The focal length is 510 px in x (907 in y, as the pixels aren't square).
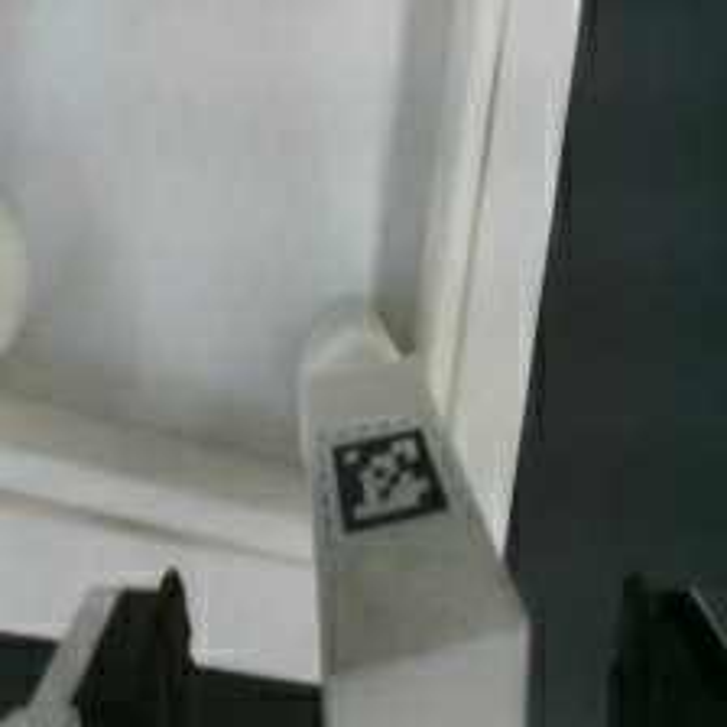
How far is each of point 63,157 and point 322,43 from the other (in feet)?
0.256

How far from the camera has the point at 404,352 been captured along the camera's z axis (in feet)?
0.562

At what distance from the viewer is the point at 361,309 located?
158 mm

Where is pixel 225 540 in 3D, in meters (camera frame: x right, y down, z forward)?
(-0.040, 0.029, 0.142)

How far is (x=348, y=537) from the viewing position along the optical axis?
0.294ft

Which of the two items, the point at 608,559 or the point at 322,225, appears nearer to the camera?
the point at 322,225

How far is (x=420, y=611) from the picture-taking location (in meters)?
0.078

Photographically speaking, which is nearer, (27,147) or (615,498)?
(27,147)

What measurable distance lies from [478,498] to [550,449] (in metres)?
0.049

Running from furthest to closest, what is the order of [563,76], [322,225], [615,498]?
[615,498]
[322,225]
[563,76]

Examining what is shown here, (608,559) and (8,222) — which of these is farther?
(608,559)

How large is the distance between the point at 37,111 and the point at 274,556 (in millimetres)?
99

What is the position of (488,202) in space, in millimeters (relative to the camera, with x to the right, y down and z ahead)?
(34, -24, 144)

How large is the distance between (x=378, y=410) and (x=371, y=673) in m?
0.048

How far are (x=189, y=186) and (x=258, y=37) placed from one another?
3.3 cm

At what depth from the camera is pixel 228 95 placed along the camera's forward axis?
155mm

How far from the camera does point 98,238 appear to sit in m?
0.153

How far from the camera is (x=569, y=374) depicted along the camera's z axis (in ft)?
0.613

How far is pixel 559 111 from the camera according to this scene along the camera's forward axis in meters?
0.143

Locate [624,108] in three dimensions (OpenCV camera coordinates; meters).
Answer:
(0.089, -0.048, 0.178)

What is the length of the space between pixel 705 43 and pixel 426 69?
102 millimetres

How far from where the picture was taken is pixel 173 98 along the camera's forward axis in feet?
0.500

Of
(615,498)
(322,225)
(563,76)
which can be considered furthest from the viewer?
(615,498)
